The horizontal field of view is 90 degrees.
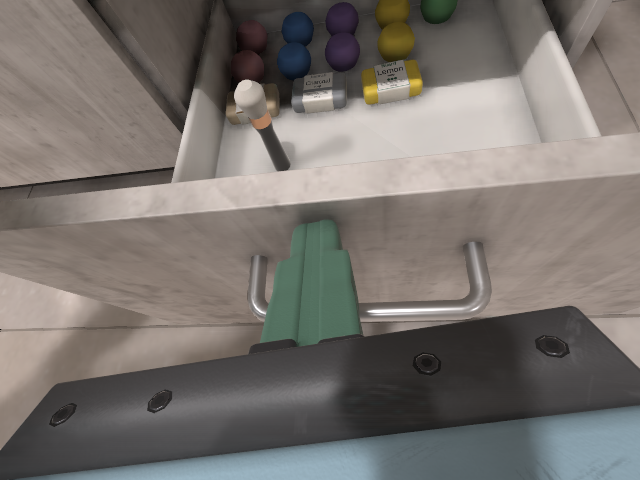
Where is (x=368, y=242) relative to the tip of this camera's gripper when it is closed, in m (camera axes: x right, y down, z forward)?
(0.026, 0.001, 0.018)

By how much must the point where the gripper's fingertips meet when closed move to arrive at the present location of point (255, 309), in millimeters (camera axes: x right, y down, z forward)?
(-35, 38, 24)

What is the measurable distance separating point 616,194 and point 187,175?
393 mm

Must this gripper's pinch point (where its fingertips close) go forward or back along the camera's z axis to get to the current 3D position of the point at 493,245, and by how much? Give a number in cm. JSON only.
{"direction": "forward", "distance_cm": 2.0}

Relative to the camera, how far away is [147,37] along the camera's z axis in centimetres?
37.2

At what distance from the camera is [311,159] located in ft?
1.46

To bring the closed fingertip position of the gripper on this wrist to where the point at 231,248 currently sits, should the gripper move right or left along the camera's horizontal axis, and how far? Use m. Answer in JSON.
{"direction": "left", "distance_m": 0.049}

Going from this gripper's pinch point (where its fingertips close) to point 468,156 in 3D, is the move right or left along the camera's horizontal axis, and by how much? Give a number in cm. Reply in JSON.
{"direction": "right", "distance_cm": 6.0}

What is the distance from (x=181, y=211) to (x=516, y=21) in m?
0.52

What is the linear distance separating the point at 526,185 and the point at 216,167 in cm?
42.6

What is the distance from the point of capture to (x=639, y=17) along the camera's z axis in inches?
24.24

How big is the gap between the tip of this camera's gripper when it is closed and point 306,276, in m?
0.04

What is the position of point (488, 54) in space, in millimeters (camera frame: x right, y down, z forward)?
(241, -266, 462)

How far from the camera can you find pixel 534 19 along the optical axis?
38.7cm

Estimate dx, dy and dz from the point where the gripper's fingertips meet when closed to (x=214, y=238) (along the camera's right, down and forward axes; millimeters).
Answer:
(-54, -1, 15)

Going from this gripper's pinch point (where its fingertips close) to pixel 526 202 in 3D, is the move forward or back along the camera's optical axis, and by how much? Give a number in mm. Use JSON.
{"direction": "back", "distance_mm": 21}

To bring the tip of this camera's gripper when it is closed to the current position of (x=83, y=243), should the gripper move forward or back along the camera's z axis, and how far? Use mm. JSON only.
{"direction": "forward", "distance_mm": 23}

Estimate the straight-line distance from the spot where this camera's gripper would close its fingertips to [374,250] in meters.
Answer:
0.04

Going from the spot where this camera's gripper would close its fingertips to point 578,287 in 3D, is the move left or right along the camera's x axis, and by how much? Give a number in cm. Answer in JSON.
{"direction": "right", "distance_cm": 19.6}

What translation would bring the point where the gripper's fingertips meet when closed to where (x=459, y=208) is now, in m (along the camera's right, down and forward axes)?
(0.060, -0.013, -0.016)
